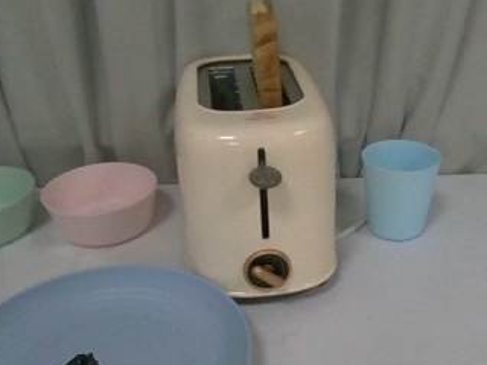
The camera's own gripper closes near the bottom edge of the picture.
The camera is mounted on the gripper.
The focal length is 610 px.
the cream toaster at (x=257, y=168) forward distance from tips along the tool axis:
13.4 inches.
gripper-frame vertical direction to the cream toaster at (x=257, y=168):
Down.
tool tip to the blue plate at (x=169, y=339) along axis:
11.8 inches.
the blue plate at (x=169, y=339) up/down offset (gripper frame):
10.1 inches down.
